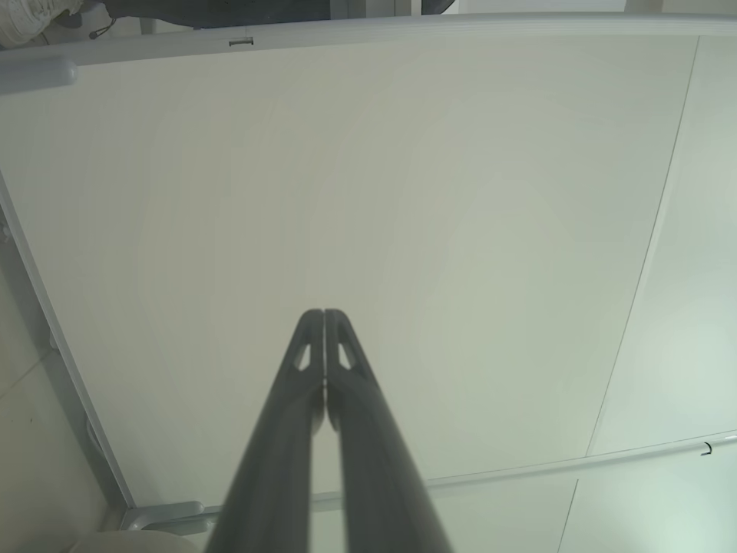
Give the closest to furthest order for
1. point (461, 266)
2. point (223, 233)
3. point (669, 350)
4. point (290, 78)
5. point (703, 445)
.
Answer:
point (290, 78) → point (223, 233) → point (461, 266) → point (669, 350) → point (703, 445)

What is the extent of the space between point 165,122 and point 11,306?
0.468 metres

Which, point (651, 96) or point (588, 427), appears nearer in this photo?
point (651, 96)

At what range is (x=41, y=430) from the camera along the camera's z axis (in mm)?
655

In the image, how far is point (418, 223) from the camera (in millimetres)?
703

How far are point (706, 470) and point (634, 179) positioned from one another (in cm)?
97.4

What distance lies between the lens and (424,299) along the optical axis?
2.509ft

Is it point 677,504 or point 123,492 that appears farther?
point 677,504

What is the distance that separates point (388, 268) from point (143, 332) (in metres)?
0.494

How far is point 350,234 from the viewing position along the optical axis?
0.688 metres

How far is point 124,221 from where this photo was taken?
60.5cm

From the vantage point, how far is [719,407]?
104.3 cm

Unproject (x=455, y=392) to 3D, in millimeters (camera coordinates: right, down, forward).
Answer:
(198, 265, 867)

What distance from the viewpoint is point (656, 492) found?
3.686ft

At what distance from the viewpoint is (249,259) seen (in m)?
0.669

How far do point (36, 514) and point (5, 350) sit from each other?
0.322m

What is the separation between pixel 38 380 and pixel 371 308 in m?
0.692

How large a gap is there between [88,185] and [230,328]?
34.7 centimetres

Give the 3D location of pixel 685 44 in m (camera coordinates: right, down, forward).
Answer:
(0.542, -0.397, 0.677)

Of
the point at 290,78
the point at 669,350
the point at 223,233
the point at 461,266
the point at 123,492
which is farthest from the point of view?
the point at 669,350

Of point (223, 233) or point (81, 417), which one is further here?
point (81, 417)

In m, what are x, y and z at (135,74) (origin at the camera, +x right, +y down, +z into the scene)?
(-0.350, -0.307, 0.534)

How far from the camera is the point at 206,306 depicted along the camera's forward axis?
0.686 m
